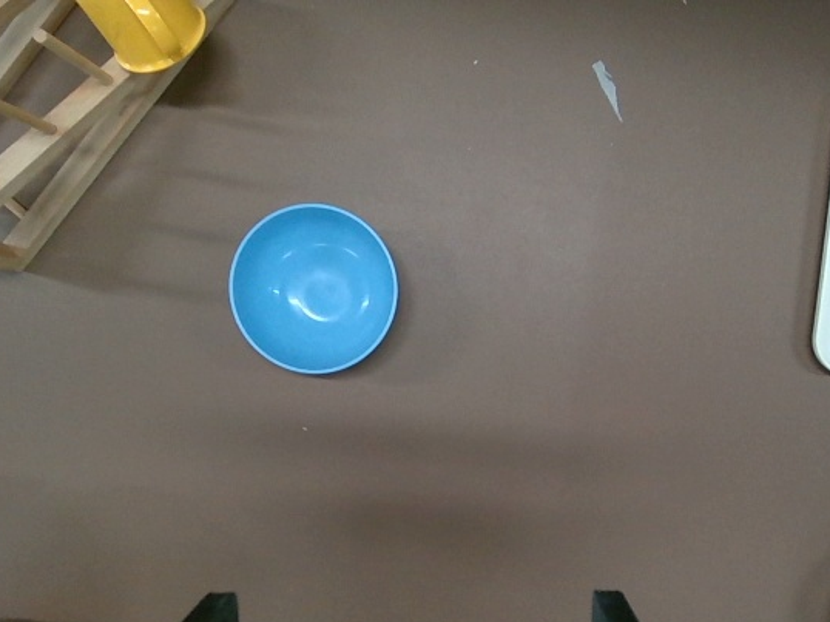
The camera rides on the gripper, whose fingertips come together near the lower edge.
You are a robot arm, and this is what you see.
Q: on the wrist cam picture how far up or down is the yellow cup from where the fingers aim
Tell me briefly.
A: Looks like 276mm up.
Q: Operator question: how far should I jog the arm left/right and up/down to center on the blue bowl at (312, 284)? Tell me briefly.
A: 112mm left and 110mm up.
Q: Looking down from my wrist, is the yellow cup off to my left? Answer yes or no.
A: yes
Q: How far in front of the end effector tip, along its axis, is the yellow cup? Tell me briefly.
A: Approx. 269mm.
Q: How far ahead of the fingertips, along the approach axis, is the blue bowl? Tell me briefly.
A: About 357mm along the axis.
